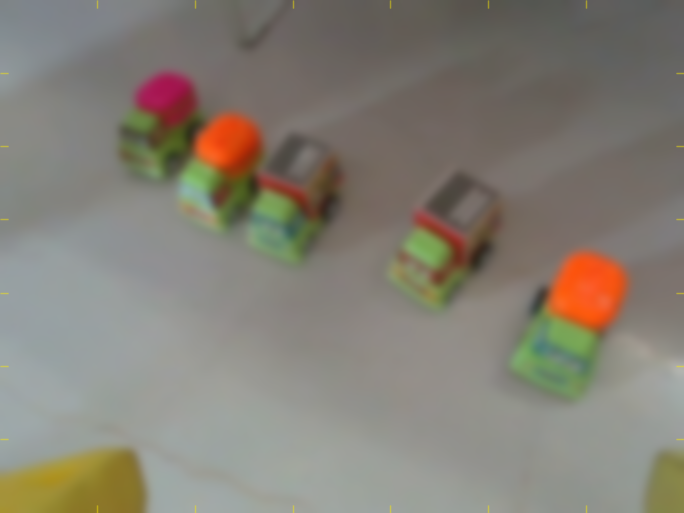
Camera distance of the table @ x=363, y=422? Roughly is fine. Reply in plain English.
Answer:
That's 228 mm.
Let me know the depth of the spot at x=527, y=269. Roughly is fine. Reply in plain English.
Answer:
The spot at x=527, y=269 sits about 252 mm away.
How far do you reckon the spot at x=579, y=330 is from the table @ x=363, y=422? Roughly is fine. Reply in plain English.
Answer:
Somewhere around 92 mm.
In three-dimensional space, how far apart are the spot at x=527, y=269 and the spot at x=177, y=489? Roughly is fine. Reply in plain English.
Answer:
Roughly 174 mm in a straight line.
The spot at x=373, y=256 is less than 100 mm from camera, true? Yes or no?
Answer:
no
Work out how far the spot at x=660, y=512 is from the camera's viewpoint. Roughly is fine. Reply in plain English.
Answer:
Its depth is about 85 mm.
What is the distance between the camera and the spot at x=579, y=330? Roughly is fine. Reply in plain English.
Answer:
203 mm, roughly.
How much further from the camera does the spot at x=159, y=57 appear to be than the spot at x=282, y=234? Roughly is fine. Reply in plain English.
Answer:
Around 114 mm, I think.
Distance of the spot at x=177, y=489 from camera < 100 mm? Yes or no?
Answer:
no
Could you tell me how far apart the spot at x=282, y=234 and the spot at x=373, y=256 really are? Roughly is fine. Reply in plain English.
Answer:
They're about 44 mm apart.
